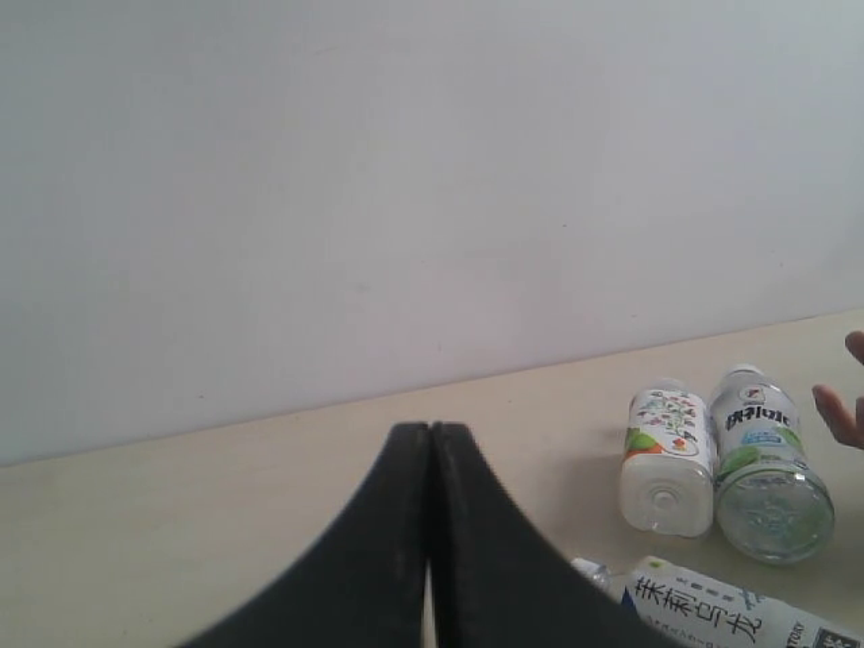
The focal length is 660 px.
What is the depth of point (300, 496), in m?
0.56
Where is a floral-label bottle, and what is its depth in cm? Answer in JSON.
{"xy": [667, 451], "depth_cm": 47.1}
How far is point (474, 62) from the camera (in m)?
0.65
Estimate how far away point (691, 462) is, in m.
0.46
